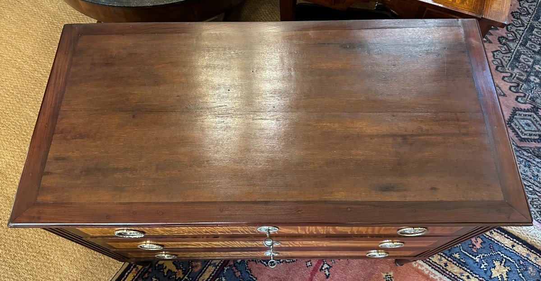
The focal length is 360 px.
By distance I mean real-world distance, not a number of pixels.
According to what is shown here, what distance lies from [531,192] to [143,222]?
46.8 inches

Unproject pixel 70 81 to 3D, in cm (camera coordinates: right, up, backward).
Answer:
(-46, 14, -83)

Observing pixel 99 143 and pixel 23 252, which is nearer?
pixel 99 143

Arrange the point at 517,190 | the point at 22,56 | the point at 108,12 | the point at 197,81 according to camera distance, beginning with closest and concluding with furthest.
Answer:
1. the point at 517,190
2. the point at 197,81
3. the point at 108,12
4. the point at 22,56

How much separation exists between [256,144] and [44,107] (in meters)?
0.48

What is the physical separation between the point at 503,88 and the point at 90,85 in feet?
4.50

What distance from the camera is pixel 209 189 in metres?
0.70

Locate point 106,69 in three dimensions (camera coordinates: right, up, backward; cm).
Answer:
(-38, 17, -85)

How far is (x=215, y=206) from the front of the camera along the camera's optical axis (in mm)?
693

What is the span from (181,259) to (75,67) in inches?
22.6

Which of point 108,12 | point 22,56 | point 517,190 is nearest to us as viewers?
point 517,190

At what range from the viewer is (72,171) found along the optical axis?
73 cm

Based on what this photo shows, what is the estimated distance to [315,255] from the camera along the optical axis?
98cm

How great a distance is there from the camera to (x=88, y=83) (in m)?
0.83

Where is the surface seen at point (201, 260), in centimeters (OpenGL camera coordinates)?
(-21, -37, -111)

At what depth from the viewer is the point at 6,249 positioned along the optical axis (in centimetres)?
113

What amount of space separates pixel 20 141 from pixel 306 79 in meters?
1.09

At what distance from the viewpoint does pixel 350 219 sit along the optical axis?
68 cm

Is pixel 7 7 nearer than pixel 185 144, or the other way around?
pixel 185 144

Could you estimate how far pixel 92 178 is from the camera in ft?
2.36

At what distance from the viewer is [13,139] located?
51.0 inches

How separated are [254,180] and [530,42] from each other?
1.34 metres

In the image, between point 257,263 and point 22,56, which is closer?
point 257,263
